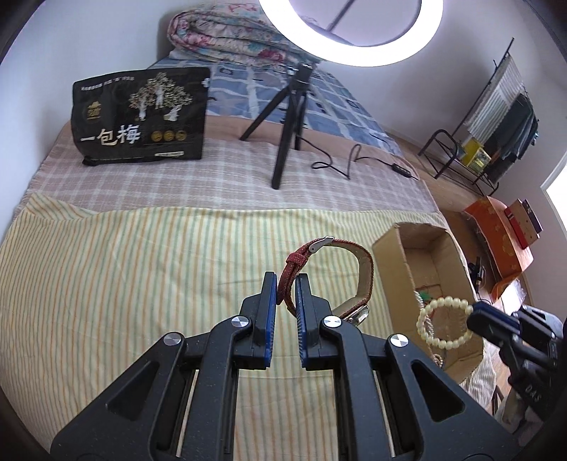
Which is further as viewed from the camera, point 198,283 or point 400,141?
point 400,141

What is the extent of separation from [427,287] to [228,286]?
1.075 feet

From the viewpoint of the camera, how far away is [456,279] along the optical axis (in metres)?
0.299

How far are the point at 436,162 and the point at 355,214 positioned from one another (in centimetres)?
209.6

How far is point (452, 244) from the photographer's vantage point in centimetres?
32.1

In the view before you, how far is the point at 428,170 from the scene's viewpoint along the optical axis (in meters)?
1.568

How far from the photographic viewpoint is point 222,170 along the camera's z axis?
0.335 metres

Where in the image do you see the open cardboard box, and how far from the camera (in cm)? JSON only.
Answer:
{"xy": [393, 248], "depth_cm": 27.4}

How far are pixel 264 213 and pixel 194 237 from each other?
0.333ft

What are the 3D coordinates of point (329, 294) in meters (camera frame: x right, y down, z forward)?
(0.057, 0.089, 0.262)

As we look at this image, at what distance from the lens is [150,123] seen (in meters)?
0.256

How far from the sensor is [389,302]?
0.272m

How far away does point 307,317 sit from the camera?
0.271 feet

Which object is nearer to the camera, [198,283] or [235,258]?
[198,283]

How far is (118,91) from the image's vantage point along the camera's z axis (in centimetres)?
20.3

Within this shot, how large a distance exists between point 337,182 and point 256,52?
31.79 inches

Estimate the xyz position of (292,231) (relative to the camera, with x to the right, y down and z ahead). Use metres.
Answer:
(0.011, 0.011, 0.303)

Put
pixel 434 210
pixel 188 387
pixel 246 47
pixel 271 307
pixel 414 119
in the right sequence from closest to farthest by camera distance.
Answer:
pixel 188 387 < pixel 271 307 < pixel 434 210 < pixel 246 47 < pixel 414 119

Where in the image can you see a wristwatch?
[358,262]
